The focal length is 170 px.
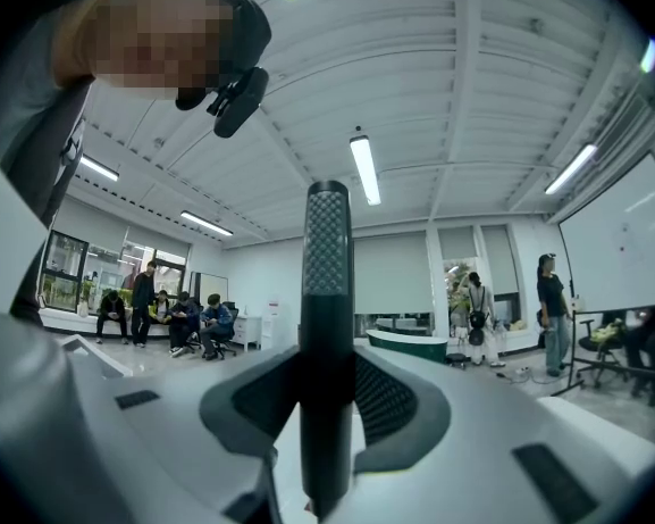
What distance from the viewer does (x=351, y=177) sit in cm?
200.4

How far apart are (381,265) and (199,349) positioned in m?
4.144

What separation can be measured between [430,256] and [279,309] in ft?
10.486

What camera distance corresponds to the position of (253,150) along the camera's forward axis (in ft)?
5.869

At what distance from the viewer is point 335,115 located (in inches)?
54.96

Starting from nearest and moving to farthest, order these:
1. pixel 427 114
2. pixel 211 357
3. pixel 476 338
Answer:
pixel 427 114 < pixel 476 338 < pixel 211 357

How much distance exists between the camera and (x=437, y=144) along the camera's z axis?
1591 millimetres

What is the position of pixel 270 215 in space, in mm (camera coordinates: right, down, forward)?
(-1161, -950, 3352)

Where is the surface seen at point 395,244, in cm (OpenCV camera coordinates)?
(137.2, -34.3, 330.5)

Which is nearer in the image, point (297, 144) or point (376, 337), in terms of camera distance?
point (297, 144)

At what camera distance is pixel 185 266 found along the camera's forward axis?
3.924m

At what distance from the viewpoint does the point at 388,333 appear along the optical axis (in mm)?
2622

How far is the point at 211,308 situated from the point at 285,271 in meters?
1.748

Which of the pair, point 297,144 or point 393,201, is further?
point 393,201

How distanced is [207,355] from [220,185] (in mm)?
2900

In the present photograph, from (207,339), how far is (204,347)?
16.8cm

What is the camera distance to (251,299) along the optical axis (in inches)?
161.96

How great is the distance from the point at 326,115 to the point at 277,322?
351.4cm

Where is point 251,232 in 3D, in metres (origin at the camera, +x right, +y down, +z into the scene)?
(-1.724, -0.667, 3.682)

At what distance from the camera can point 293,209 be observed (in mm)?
3163

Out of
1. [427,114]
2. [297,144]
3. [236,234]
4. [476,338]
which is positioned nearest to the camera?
[427,114]

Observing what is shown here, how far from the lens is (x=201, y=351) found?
274.6 cm

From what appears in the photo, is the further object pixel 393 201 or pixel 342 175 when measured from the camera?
pixel 393 201
